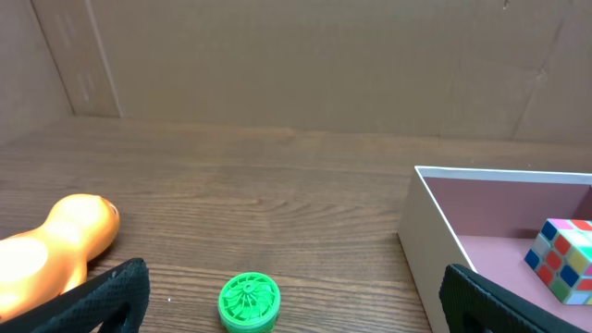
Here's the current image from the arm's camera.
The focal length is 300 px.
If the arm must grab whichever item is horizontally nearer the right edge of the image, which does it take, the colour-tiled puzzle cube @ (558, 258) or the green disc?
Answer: The colour-tiled puzzle cube.
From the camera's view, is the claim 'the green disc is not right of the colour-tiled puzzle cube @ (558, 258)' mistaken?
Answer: No.
